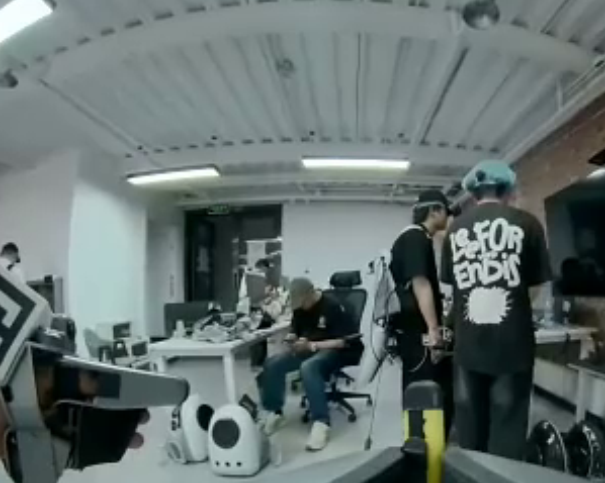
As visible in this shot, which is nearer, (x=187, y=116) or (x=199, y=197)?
(x=187, y=116)

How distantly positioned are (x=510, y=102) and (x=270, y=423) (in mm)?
3723

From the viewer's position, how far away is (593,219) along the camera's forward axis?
1.17 metres

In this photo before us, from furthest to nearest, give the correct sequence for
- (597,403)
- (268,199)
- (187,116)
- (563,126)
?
(268,199) > (187,116) > (563,126) > (597,403)

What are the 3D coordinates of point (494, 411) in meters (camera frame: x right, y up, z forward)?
(0.775, -0.719, 0.981)

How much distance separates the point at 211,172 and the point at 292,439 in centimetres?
308.8

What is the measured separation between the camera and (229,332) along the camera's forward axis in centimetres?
207.2

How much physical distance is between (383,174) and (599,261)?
3.62 metres

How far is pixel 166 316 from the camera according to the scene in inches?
91.88

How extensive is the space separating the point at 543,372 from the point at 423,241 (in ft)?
6.52

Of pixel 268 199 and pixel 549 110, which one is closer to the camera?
pixel 549 110

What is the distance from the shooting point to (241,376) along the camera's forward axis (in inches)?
159.17

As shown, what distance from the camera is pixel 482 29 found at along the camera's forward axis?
1.72 meters

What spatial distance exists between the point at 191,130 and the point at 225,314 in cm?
246.5

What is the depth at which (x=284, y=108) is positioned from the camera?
3354 mm

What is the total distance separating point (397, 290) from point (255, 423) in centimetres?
118.8

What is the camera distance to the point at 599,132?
155.1 centimetres

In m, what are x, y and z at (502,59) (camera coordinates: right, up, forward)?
(1.455, 1.611, 2.068)

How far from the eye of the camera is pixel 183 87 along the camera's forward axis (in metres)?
3.05

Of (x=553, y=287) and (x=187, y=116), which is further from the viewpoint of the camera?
(x=187, y=116)

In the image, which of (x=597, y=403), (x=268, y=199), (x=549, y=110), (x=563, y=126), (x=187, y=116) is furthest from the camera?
(x=268, y=199)

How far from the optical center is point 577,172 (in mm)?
1814

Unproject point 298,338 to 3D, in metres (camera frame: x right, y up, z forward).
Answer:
(-0.060, -0.770, 2.474)
